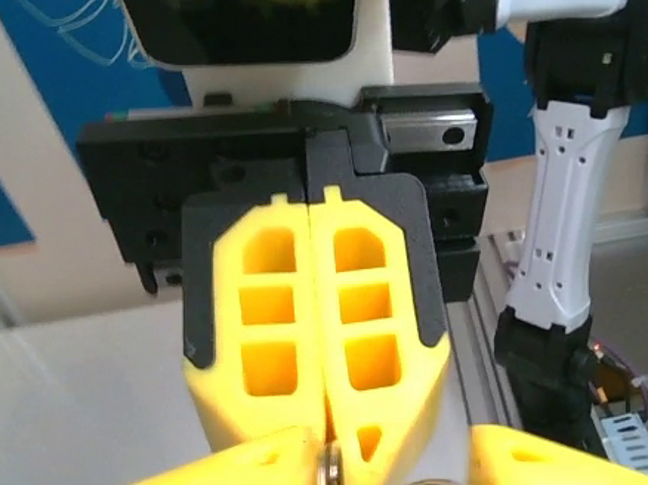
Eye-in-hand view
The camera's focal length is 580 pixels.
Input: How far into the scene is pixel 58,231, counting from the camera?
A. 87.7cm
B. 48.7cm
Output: A.
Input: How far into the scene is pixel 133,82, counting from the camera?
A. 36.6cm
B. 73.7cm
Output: B.
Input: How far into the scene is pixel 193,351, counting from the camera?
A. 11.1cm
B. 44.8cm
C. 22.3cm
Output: A.
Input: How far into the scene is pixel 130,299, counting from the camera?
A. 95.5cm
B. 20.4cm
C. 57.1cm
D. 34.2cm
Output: A.
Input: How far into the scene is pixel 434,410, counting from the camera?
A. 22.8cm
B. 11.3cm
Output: B.
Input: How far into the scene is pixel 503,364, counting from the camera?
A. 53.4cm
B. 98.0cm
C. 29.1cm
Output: A.
